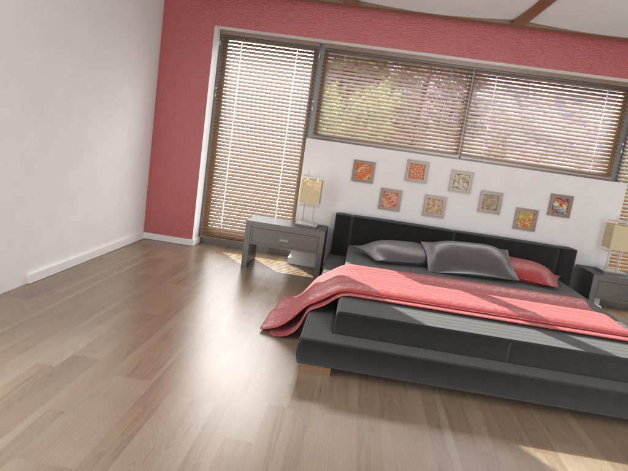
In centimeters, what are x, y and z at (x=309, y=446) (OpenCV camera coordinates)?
(-2, 83, 213)

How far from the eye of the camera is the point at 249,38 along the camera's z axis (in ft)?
17.2

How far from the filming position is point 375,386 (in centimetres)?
276

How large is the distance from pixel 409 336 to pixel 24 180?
8.23 feet

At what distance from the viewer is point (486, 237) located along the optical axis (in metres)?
4.84

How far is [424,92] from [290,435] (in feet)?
12.8

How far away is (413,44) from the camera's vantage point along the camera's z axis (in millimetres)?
4914

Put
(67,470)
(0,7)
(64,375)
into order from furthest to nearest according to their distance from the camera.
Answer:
(0,7) → (64,375) → (67,470)

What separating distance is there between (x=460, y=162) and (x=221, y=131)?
2.32 meters

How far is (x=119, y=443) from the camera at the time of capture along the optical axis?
6.48 ft

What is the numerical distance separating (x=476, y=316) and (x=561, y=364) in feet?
1.66

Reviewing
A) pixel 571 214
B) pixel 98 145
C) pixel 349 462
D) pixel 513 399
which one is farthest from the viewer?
pixel 571 214

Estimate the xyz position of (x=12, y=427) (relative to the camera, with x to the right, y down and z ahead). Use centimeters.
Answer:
(-110, 70, 198)

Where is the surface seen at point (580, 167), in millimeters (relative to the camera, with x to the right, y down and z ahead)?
(2505, -643, 5113)

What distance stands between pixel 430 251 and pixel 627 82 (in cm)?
249

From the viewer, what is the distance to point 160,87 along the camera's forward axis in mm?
5187

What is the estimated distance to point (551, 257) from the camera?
4.81 metres

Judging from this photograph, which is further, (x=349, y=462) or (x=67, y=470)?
(x=349, y=462)

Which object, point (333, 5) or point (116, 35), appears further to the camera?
point (333, 5)

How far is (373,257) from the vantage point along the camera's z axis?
426 centimetres

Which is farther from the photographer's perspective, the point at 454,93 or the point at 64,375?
the point at 454,93

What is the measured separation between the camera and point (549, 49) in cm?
482

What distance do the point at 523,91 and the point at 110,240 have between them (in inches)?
158
